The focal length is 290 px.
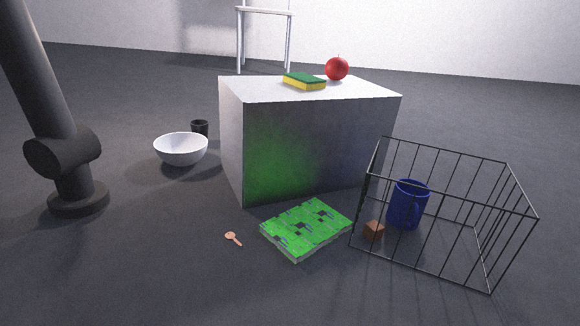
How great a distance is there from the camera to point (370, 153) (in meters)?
0.872

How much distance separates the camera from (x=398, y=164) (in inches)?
42.73

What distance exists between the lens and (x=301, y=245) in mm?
645

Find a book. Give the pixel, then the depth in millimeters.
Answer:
[304, 229], 693 millimeters

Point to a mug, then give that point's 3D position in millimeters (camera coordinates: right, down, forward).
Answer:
(403, 204), at (286, 105, 722)

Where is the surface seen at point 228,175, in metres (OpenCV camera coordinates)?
(-0.187, 0.039, 0.878)

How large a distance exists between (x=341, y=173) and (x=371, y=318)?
0.420 m

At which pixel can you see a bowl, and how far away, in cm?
(180, 145), 100.6 cm

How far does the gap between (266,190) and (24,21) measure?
1.966ft

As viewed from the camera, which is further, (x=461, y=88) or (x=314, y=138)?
(x=461, y=88)

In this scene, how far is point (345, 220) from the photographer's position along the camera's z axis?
73.5 cm

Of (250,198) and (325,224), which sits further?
(250,198)

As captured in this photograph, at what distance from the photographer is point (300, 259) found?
627mm

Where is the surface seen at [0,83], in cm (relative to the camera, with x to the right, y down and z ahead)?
(-154.1, -42.5, 152.8)

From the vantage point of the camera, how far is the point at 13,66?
544mm

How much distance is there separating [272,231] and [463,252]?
46.7 centimetres

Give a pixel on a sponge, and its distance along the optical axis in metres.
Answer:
(304,81), 0.763 metres

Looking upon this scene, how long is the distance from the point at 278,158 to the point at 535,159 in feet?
3.945

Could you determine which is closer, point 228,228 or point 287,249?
point 287,249

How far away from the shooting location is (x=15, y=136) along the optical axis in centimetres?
102.3

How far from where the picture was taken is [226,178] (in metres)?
0.896
